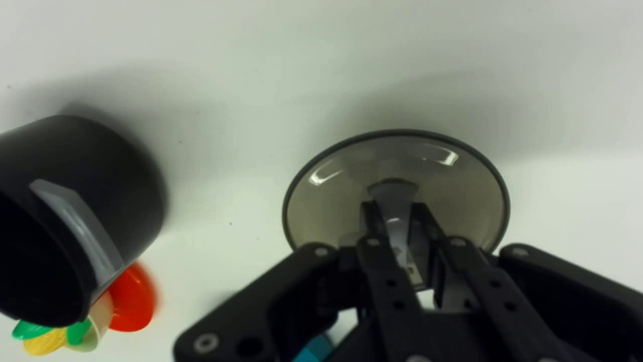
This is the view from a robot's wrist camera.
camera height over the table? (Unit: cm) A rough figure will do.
Roughly 19 centimetres
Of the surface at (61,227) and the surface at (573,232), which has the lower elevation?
The surface at (573,232)
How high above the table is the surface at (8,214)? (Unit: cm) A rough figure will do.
Roughly 4 centimetres
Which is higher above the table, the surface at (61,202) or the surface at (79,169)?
The surface at (61,202)
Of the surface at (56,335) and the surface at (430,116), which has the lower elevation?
The surface at (430,116)
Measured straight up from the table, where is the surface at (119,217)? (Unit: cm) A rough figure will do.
Roughly 5 centimetres
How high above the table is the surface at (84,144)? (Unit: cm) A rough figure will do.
Roughly 3 centimetres
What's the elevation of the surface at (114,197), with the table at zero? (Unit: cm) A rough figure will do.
Roughly 5 centimetres
